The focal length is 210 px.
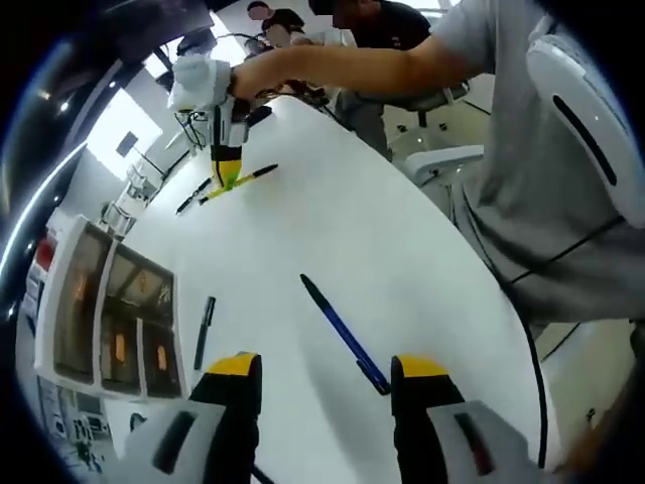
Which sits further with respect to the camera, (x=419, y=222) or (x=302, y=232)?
(x=302, y=232)

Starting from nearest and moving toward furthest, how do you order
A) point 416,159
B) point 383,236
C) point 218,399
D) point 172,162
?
point 218,399 → point 383,236 → point 416,159 → point 172,162

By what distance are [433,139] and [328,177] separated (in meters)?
1.371

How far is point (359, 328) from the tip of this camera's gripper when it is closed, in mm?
68

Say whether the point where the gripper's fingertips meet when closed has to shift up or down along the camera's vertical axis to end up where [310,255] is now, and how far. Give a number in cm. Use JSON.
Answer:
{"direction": "up", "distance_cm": 5.1}

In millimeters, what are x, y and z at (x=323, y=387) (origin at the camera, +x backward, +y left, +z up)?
(-168, 3, -120)

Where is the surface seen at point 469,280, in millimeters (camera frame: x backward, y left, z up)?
(-162, -130, -23)

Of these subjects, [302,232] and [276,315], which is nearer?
[276,315]

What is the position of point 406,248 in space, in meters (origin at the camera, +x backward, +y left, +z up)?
(-0.199, -0.078, 0.007)

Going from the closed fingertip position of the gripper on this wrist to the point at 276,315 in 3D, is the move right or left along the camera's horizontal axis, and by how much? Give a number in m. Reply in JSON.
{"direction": "left", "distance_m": 0.051}

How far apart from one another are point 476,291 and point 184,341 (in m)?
0.377

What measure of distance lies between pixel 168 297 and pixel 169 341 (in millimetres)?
79

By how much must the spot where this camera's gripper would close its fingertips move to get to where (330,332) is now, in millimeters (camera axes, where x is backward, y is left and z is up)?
(-66, -6, -21)

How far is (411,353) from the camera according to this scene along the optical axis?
0.156 m

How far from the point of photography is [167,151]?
3.027 m

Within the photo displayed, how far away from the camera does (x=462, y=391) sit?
12.3cm

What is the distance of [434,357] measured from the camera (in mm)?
146

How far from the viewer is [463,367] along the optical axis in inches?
5.21

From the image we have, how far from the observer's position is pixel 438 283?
17.3cm

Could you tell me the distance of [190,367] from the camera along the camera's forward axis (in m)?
0.229

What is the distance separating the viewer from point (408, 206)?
218mm

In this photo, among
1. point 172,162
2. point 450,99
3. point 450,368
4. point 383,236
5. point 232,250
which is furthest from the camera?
point 172,162

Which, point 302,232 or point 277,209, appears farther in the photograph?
point 277,209

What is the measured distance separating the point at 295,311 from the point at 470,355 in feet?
0.567

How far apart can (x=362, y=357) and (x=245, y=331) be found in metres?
0.137

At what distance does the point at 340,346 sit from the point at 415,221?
146 millimetres

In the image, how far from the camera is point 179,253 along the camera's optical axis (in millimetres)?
358
